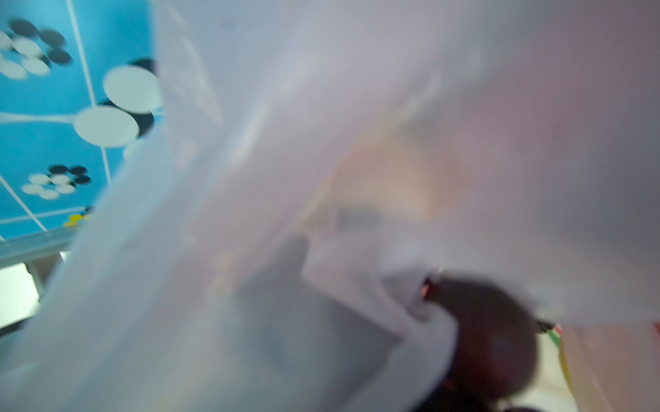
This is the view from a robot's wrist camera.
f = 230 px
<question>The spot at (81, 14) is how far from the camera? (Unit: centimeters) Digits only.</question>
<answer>27.8</answer>
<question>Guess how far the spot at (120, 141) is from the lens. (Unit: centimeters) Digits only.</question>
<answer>38.9</answer>
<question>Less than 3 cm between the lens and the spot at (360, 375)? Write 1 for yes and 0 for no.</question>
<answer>0</answer>
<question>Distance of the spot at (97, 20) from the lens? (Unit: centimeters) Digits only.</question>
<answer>28.8</answer>
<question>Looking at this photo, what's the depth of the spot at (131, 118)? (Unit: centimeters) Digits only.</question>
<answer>37.6</answer>
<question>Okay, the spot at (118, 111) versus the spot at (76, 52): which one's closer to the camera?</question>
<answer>spot at (76, 52)</answer>
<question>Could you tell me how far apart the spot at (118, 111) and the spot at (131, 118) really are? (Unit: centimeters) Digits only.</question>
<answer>1.8</answer>
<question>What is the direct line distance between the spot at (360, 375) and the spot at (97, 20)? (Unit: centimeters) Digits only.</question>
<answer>46.1</answer>
